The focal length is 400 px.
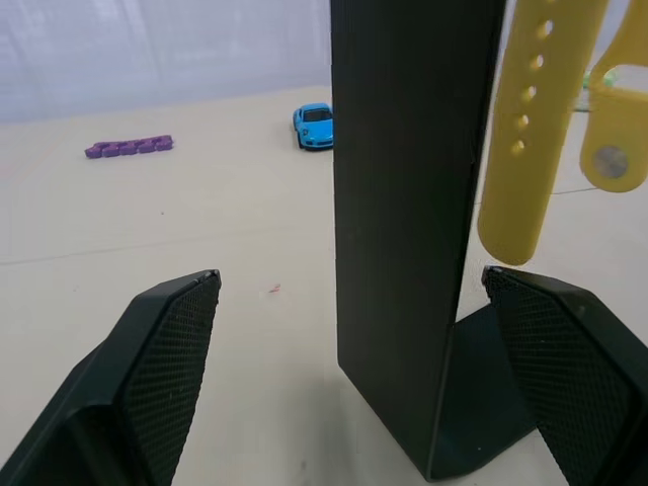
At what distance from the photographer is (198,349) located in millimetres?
86

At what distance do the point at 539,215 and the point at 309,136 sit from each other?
0.988 ft

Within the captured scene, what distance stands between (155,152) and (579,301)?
445 mm

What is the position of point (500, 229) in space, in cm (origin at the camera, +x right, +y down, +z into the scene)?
(5.3, -0.3, 11.7)

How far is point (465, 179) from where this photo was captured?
7.3 cm

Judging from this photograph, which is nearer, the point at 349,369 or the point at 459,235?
the point at 459,235

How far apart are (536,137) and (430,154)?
3.8cm

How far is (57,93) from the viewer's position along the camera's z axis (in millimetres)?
721

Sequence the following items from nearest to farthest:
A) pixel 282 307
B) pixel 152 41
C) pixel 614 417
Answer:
pixel 614 417 → pixel 282 307 → pixel 152 41

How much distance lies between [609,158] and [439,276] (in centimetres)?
8.1

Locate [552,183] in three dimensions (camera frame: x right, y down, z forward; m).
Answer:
(0.060, -0.015, 0.103)

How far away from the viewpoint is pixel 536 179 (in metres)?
0.10

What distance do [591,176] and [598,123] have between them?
1.8cm

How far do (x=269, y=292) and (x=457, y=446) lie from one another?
0.12 m

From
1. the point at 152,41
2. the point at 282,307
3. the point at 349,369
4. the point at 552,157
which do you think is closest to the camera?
the point at 552,157

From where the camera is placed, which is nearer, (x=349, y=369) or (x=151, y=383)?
(x=151, y=383)

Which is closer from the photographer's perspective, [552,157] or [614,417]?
[614,417]

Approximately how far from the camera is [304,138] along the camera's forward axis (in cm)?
38.7

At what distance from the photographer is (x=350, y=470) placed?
0.14m

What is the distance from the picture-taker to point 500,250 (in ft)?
0.40

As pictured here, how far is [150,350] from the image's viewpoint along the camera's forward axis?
64 mm

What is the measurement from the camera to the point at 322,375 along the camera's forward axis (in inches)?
6.68

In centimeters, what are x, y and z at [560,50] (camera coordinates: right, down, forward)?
(5.2, -4.2, 8.6)
